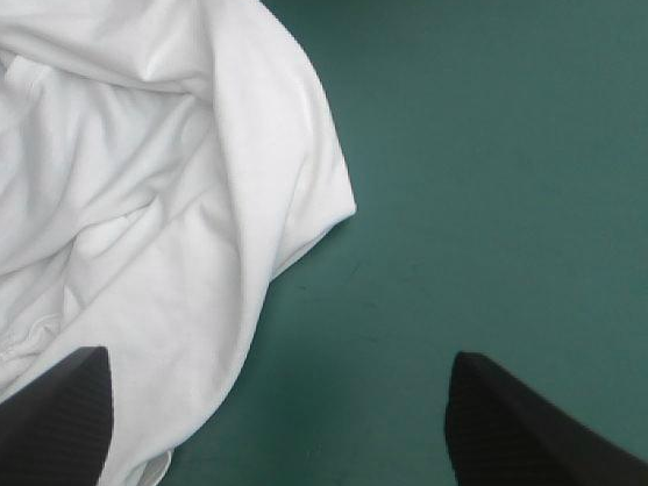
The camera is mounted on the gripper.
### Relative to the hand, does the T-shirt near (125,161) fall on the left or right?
left

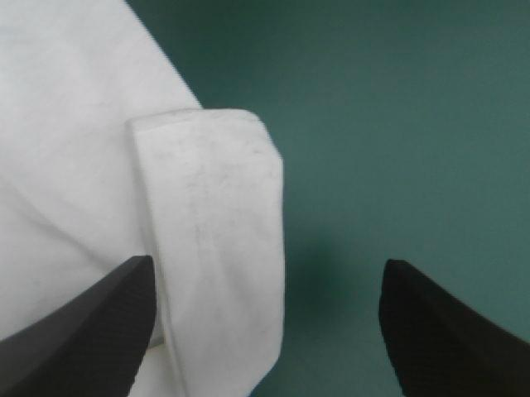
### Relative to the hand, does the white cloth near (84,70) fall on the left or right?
left

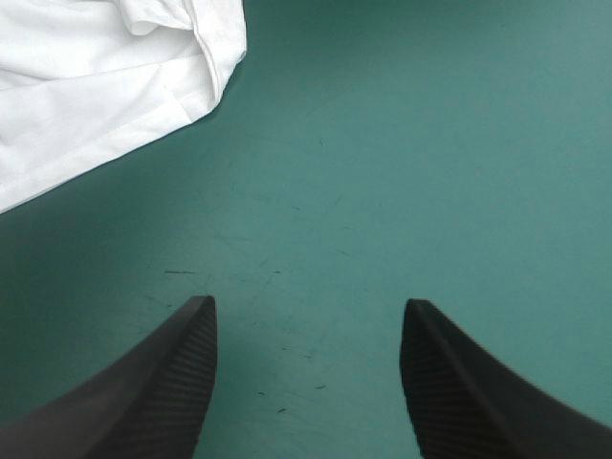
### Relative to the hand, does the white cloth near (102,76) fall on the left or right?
left

